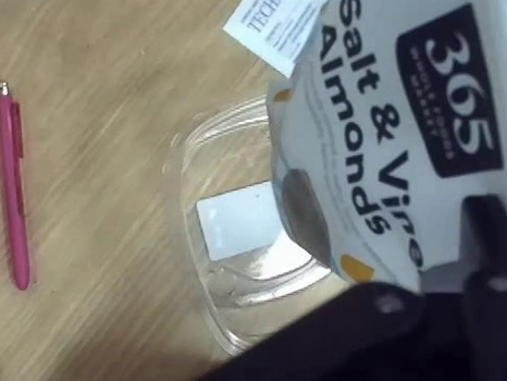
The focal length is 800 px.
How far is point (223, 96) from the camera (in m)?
0.600
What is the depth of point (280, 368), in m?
0.104
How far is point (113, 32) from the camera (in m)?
0.571
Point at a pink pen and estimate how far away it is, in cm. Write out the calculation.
Location: (10, 113)
Endpoints: (5, 81), (22, 290)
Apparent size = √((22 − 5)² + (290 − 81)²) = 210 px
Physical size ≈ 14.1 cm
Depth = focal length × physical size ÷ apparent size = 800 × 14.1 ÷ 210 = 53.7 cm
